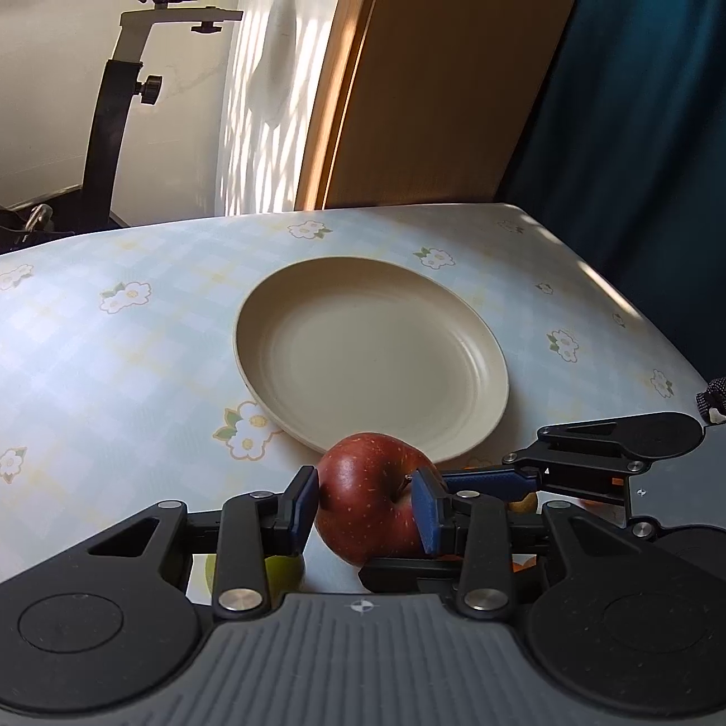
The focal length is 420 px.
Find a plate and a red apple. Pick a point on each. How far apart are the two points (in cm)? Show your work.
Plate: at (344, 346), depth ≈ 30.4 cm
Red apple: at (363, 517), depth ≈ 15.1 cm
Offset across the image ≈ 7.7 cm
Depth offset = 30.4 − 15.1 = 15.3 cm
Straight-line distance = √(offset across the image² + depth offset²) = √(7.7² + 15.3²) = 17.1 cm
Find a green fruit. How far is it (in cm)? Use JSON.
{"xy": [285, 571], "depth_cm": 15.4}
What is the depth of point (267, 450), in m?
0.24
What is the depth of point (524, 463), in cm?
18.1
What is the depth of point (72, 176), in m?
0.71
